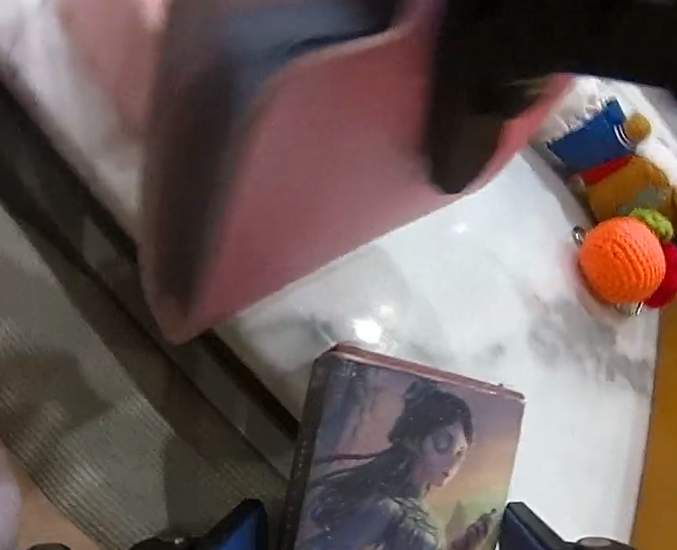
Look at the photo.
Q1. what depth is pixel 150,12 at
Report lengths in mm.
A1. 138 millimeters.

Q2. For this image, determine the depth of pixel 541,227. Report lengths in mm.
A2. 269 millimeters.

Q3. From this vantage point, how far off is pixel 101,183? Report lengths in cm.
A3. 15.5 centimeters.

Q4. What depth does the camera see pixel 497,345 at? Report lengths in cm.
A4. 20.7 centimeters.

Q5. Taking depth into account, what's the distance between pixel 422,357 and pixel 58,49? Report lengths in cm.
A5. 16.0 centimeters.

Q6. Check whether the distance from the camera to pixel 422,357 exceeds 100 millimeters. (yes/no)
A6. Yes.

